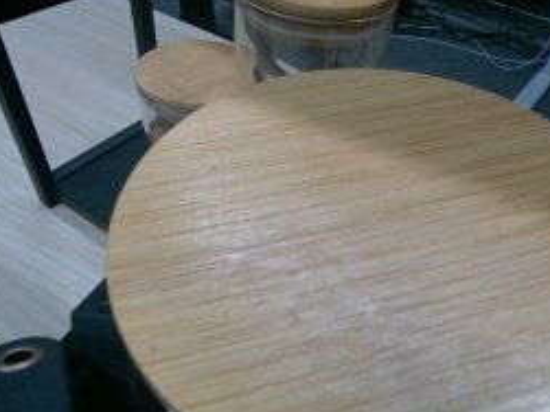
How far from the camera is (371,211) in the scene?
0.237ft

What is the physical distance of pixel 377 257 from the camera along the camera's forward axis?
66mm

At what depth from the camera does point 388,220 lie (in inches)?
2.78

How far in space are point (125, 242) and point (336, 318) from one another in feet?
0.105

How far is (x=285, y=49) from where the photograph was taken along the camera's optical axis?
7.04 inches

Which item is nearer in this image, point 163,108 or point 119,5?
point 163,108

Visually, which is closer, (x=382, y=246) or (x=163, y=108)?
(x=382, y=246)

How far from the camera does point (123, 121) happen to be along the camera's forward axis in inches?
15.75

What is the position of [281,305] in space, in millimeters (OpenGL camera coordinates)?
(1, -13, -61)

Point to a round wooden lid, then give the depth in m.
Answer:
(391, 268), 0.065 m

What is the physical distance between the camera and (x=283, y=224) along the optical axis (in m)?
0.071

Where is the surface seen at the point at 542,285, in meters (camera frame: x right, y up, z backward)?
(0.037, -0.011, -0.062)

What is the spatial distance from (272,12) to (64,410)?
0.146 meters

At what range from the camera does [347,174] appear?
78 mm

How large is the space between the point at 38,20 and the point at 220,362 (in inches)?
21.97

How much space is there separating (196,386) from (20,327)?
25.0cm

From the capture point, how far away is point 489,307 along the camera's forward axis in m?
0.060

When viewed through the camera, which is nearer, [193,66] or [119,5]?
[193,66]
